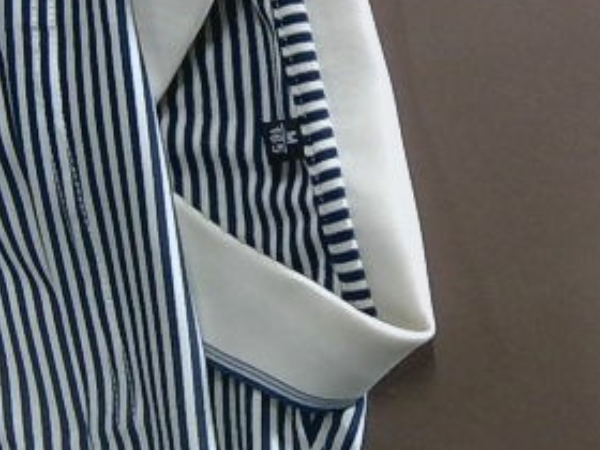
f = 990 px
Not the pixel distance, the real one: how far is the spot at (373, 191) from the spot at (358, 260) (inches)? around 0.9 inches
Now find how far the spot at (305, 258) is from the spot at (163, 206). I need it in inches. around 2.0 inches
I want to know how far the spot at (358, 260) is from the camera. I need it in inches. around 12.5 inches
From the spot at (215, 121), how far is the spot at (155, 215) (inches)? around 1.5 inches
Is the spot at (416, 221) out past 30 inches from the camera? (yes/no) no
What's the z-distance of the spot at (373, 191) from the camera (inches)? around 12.4 inches
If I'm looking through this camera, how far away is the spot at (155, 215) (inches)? around 13.1 inches
